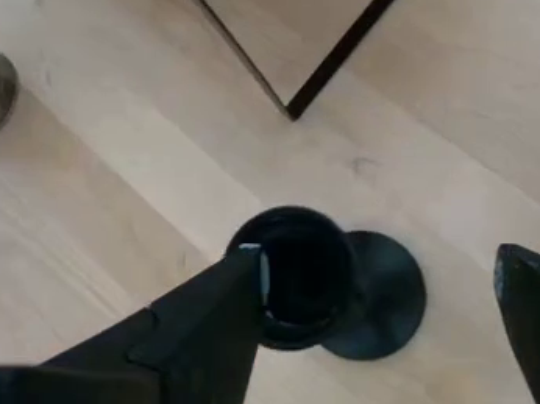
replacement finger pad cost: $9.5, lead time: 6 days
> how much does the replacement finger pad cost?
$9.5 for the pad
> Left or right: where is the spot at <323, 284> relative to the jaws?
Left.
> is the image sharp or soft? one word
Soft
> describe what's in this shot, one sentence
Two dark gripper fingers reach over a pale wood surface, with the left one at a round, hollow object that has a disc-shaped base, and the corner of a dark-edged item shows at the top.
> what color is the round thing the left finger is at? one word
Black
